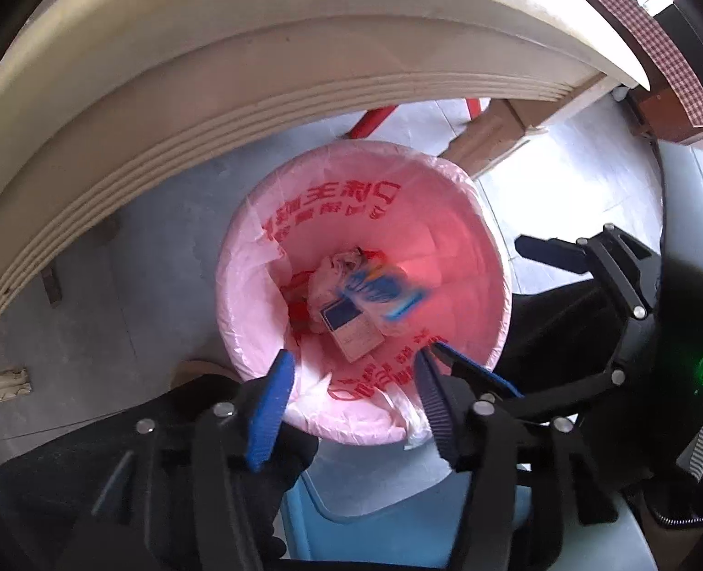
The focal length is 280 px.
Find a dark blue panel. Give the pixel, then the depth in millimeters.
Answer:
(341,314), 377 millimeters

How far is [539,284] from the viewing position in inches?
22.38

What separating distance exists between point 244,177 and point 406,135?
340 millimetres

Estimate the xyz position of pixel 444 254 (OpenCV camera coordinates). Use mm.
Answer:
(107, -36, 310)

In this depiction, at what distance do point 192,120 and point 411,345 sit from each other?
32.4 cm

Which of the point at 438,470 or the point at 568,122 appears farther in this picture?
the point at 568,122

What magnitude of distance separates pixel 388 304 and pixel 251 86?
12.53 inches

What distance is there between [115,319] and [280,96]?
1.746ft

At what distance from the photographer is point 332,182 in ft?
0.85

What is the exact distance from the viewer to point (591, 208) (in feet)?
2.17

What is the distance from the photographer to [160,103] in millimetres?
68

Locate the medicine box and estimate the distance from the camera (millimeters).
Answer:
[379, 289], 380 millimeters

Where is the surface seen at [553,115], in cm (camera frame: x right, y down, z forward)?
(21.9, -18.7, 20.6)

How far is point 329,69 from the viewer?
3.73 inches

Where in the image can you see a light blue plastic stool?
[379, 509]

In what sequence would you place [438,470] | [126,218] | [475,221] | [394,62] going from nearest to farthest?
[394,62], [475,221], [126,218], [438,470]

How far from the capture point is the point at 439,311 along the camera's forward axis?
329 millimetres

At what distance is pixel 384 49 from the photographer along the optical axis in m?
0.09

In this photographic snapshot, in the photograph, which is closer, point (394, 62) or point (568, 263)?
point (394, 62)

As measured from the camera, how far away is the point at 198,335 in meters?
0.43
